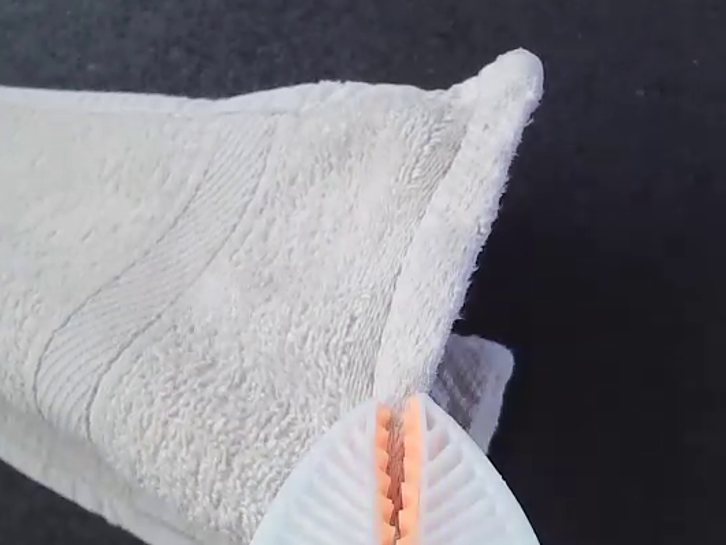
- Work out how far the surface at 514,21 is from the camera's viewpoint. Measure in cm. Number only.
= 20.9
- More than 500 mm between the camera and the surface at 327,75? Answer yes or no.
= no
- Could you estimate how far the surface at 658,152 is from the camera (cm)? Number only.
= 18.8
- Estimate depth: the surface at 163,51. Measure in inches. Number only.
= 9.8
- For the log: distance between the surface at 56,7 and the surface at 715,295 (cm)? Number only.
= 27.4
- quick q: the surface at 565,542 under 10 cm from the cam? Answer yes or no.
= no
